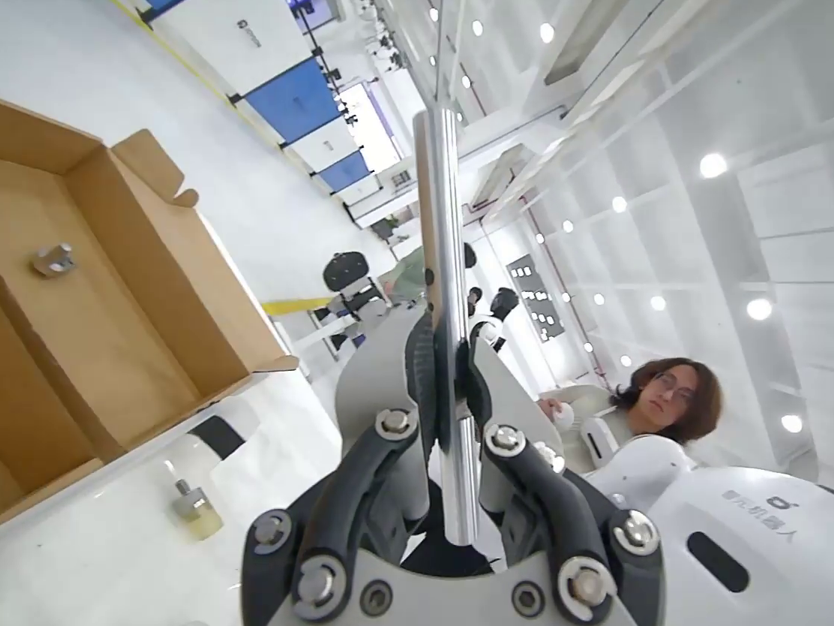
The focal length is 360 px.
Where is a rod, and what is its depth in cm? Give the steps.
Pixel: (437, 158)
Edges: (433, 107), (464, 545)
Size in pixels = sqrt((464 - 433)**2 + (545 - 107)**2) = 439 px
True size ~ 15.7 cm
Depth = focal length * true size / size in pixels = 360 * 15.7 / 439 = 12.9 cm
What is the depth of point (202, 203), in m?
2.062
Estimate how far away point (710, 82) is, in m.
3.318
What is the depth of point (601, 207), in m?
5.408
